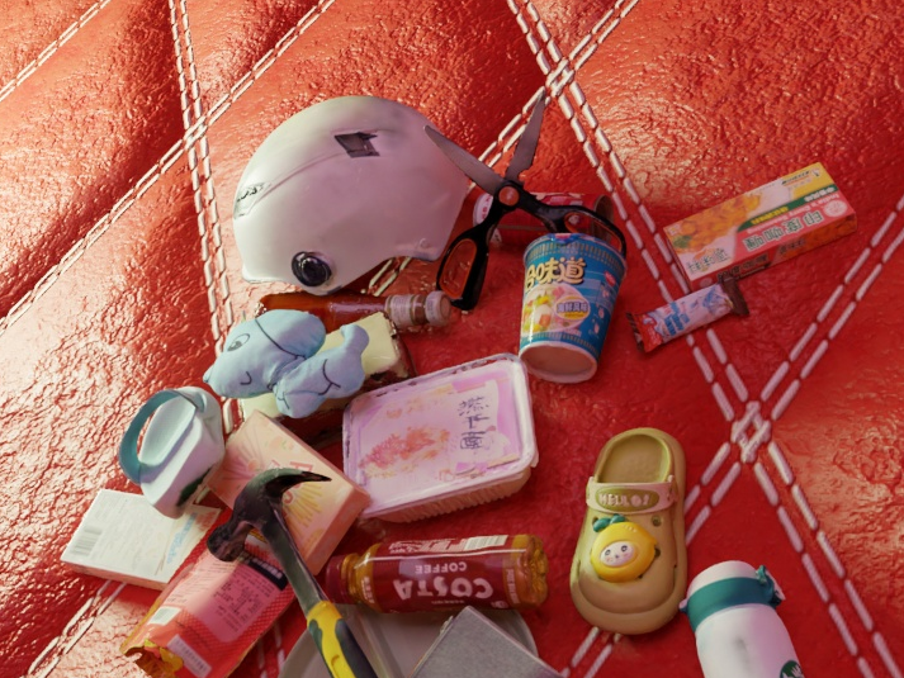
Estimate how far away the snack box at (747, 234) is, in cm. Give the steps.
Opposite edges: (678, 263), (843, 193)
Real size ≈ 16.4 cm
Size in the image = sqrt((843 - 678)^2 + (263 - 193)^2) = 179 px
Focal length ≈ 1160 px
Depth = focal length * real size / size in the image = 1160 * 16.4 / 179 = 106.3 cm
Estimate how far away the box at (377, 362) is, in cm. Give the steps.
Opposite edges: (242, 420), (384, 314)
Real size ≈ 16.8 cm
Size in the image = sqrt((384 - 242)^2 + (420 - 314)^2) = 177 px
Depth = focal length * real size / size in the image = 1160 * 16.8 / 177 = 110.1 cm
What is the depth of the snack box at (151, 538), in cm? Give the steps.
Opposite edges: (60, 560), (221, 510)
Real size ≈ 16.0 cm
Size in the image = sqrt((221 - 60)^2 + (560 - 510)^2) = 169 px
Depth = focal length * real size / size in the image = 1160 * 16.0 / 169 = 109.8 cm
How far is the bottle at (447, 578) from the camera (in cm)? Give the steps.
Opposite edges: (321, 582), (547, 568)
Real size ≈ 17.9 cm
Size in the image = sqrt((547 - 321)^2 + (582 - 568)^2) = 226 px
Depth = focal length * real size / size in the image = 1160 * 17.9 / 226 = 91.9 cm
